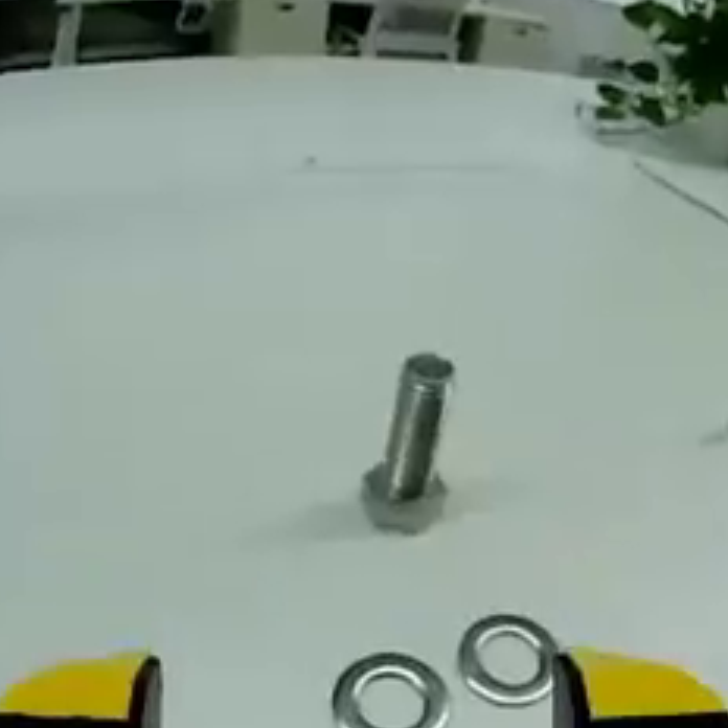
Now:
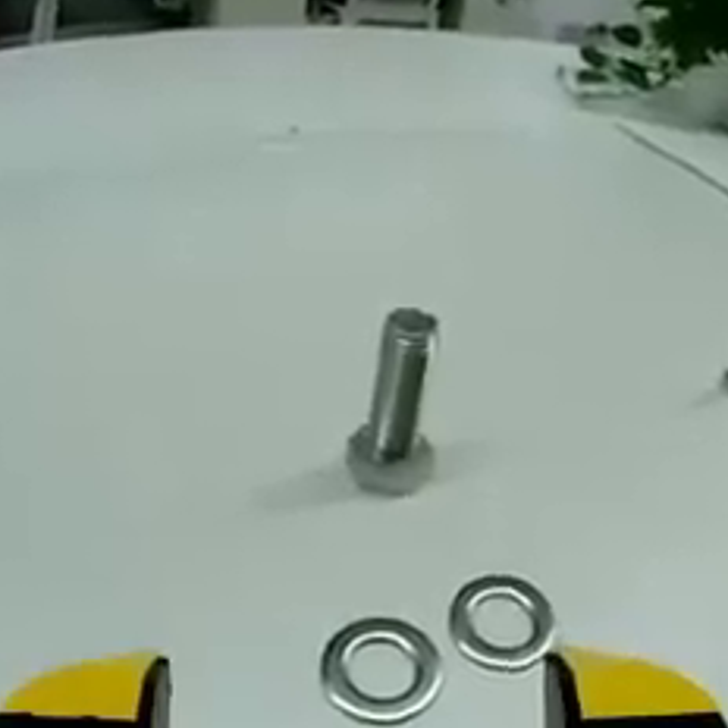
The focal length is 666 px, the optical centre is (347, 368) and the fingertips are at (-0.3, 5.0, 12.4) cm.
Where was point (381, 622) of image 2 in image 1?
[391, 658]
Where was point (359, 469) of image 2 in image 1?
[374, 506]
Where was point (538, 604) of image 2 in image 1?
[545, 642]
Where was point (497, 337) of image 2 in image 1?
[512, 378]
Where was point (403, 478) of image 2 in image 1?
[416, 516]
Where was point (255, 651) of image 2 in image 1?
[267, 679]
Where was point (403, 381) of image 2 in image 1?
[419, 424]
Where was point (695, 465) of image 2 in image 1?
[701, 507]
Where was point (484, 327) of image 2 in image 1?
[499, 368]
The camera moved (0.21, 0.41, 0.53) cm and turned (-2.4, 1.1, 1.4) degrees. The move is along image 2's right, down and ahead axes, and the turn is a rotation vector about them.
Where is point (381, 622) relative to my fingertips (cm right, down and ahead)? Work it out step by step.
In image 1: (391, 658)
Lens distortion: too large to triangulate
Estimated depth: about 20.3 cm
Right of the camera: about 1.1 cm
Down from the camera: about 8.2 cm
Offset = (right, down, depth) - fingertips = (1.1, 8.2, 20.3) - (-0.3, 5.0, 12.4) = (1.4, 3.2, 7.9) cm
Between the fingers? no
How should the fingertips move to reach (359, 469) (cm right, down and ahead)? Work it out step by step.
In image 1: (374, 506)
Lens distortion: small
Corrected for the turn = (374, 506) rotated by (2.4, -1.1, -1.4) degrees = (364, 477)
Parallax in y = 477 - 469 = 8 px, too small to triangulate
Estimated depth: about 24.6 cm
Right of the camera = (x - centre x) * depth / focal length = (359 - 347) * 24.6 / 666 = 0.4 cm
Down from the camera = (y - centre y) * depth / focal length = (469 - 368) * 24.6 / 666 = 3.7 cm
Offset = (right, down, depth) - fingertips = (0.4, 3.7, 24.6) - (-0.3, 5.0, 12.4) = (0.7, -1.3, 12.2) cm
Between the fingers? no
